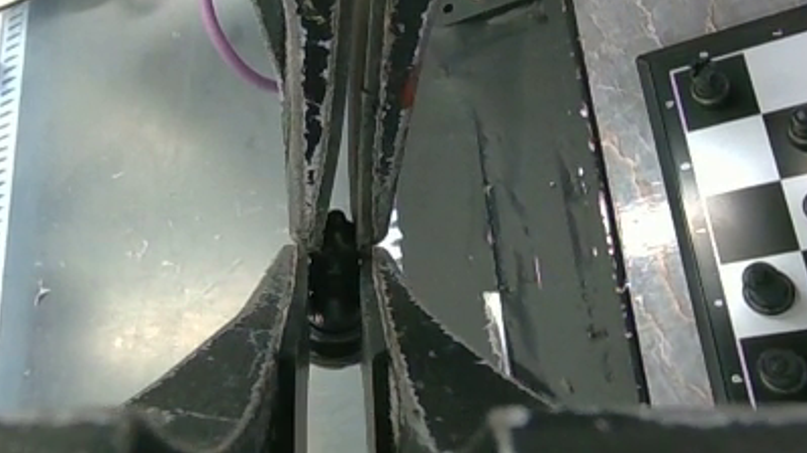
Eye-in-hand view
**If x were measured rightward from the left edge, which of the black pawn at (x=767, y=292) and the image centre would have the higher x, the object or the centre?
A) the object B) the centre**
A) the object

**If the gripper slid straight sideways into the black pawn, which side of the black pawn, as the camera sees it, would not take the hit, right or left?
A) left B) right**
B) right

